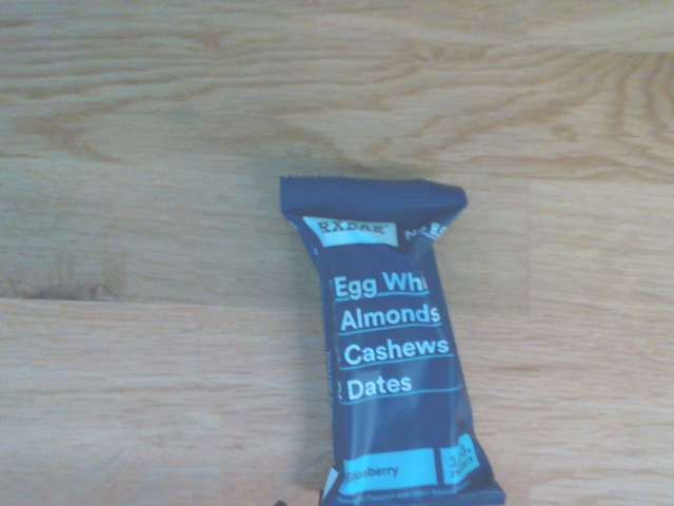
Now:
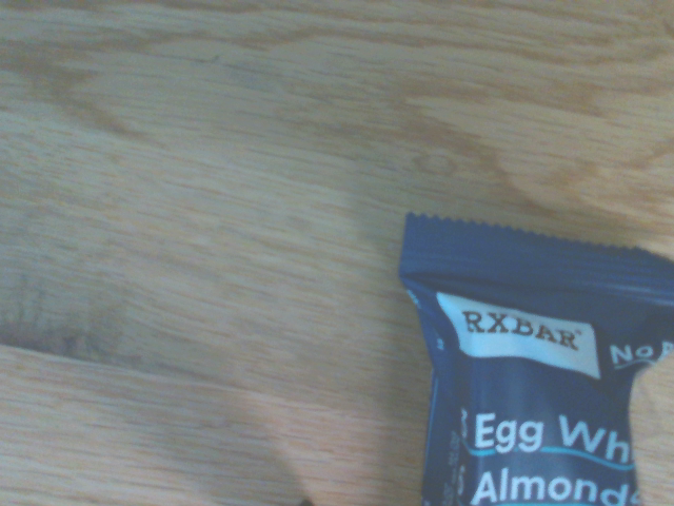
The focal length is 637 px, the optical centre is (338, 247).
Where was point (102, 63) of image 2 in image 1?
[91, 122]
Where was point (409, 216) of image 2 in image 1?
[281, 178]
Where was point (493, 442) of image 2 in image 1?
[347, 293]
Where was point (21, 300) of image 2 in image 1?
[59, 271]
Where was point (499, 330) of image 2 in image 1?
[339, 229]
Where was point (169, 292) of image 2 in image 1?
[150, 252]
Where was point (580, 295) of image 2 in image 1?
[387, 208]
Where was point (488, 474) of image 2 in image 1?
[347, 312]
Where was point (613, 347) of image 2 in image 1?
[407, 231]
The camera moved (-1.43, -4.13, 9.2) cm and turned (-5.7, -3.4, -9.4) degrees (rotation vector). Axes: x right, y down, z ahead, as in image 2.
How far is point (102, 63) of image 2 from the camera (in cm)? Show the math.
Match in image 1: (91, 122)
Lens distortion: small
With the camera's turn undone = (91, 122) rotated by (5.7, 3.4, 9.4) degrees = (156, 22)
Disparity in x = 156 - 102 = 54 px
Pixels from centre = 156 - 338 = -182 px
Depth = (focal length * move right - pixels from centre * move ahead) / disparity = (637 * (-1.43) - (-182) * 9.2) / 54 = (-910.91 - (-1674.4)) / 54 = 763.49 / 54 = 14.1 cm
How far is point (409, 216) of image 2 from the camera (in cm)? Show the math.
Match in image 1: (281, 178)
Lens distortion: small
With the camera's turn undone = (281, 178) rotated by (5.7, 3.4, 9.4) degrees = (336, 108)
Disparity in y = 108 - 216 = -108 px
Pixels from centre = 108 - 247 = -139 px
Depth = (focal length * move down - pixels from centre * move ahead) / disparity = (637 * (-4.13) - (-139) * 9.2) / (-108) = (-2630.81 - (-1278.8)) / (-108) = -1352.01 / (-108) = 12.5 cm
